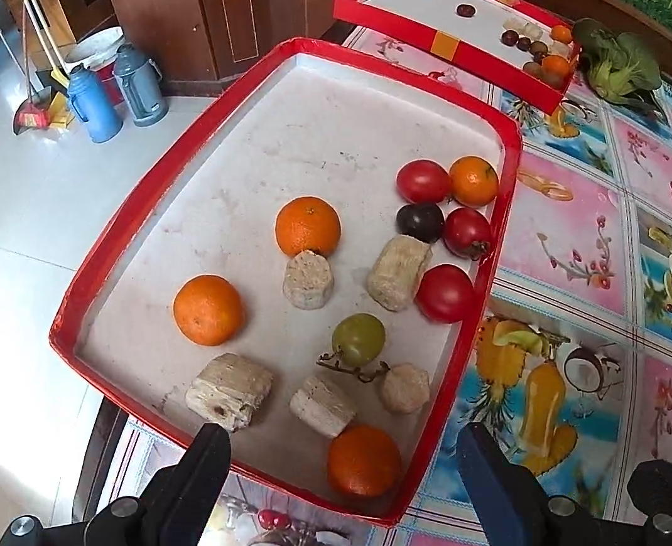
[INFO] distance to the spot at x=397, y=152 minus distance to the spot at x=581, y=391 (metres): 0.070
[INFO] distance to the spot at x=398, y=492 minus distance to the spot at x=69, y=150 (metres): -1.211
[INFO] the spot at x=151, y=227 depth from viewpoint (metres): 0.222
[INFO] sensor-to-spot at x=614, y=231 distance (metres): 0.260
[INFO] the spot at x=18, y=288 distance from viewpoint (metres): 1.047
